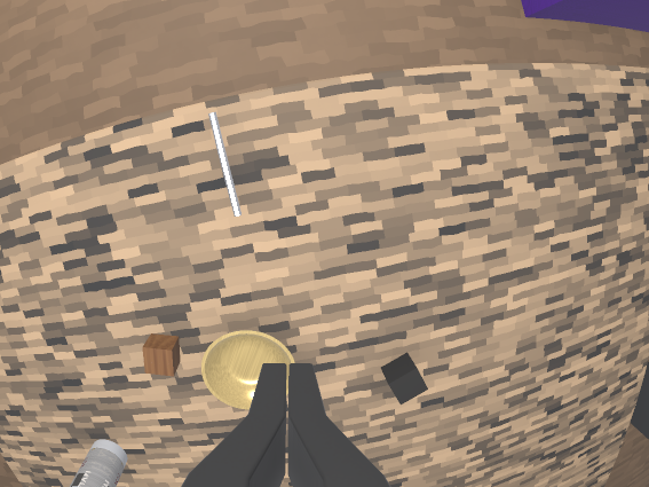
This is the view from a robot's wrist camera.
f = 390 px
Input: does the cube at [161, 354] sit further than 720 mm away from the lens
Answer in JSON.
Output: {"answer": false}
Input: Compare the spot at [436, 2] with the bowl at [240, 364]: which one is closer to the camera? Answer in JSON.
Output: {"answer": "bowl at [240, 364]"}
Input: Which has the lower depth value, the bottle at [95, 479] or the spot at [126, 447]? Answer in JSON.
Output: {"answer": "bottle at [95, 479]"}
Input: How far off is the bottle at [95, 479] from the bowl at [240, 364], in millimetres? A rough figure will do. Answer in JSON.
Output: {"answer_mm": 198}
